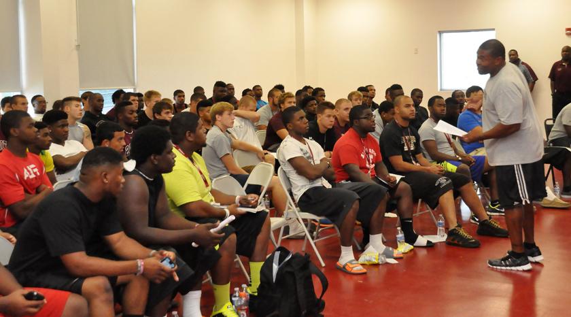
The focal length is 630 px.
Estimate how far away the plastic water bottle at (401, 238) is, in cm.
559.4
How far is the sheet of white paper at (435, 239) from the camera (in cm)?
597.3
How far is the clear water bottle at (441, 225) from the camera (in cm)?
603.1
